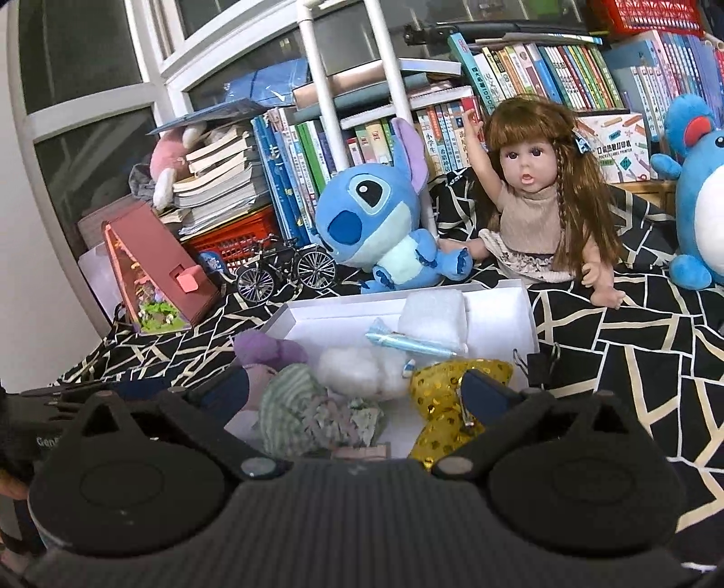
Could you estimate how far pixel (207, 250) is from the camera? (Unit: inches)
24.3 inches

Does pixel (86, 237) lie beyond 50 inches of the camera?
no

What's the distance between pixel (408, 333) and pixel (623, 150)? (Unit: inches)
15.5 inches

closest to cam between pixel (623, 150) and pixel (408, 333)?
pixel (408, 333)

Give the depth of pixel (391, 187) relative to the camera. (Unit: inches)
15.0 inches

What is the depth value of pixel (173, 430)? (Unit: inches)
2.7 inches

